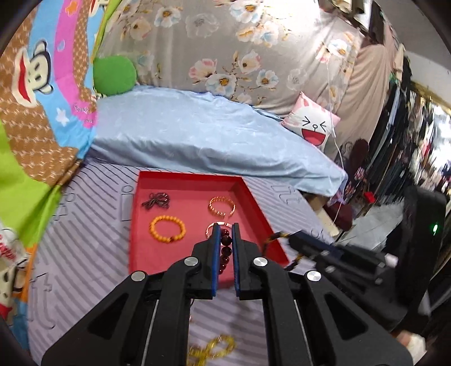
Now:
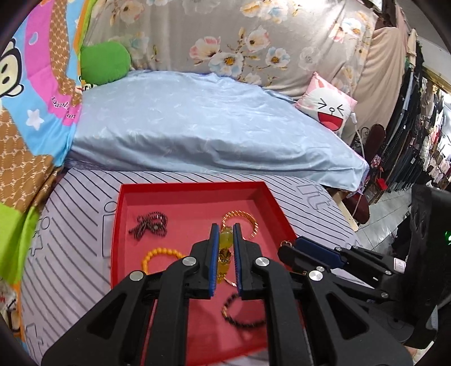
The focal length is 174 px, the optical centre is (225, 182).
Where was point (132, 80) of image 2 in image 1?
[137, 94]
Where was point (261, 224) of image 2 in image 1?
[239, 209]
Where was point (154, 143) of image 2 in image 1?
[160, 148]
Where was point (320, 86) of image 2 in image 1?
[305, 104]
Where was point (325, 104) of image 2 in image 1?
[308, 121]
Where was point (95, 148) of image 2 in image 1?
[112, 148]
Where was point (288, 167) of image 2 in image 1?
[267, 173]
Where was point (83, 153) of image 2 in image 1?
[101, 151]
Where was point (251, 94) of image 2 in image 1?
[241, 112]
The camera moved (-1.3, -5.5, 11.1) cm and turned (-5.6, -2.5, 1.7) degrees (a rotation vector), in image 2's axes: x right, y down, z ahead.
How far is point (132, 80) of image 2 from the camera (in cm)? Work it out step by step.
Match in image 1: (137, 94)
Lens distortion: too large to triangulate
Depth by eye ≈ 68.8 cm
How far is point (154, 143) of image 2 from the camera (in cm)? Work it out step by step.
Match in image 1: (160, 148)
Lens distortion: too large to triangulate
Depth by eye ≈ 37.0 cm
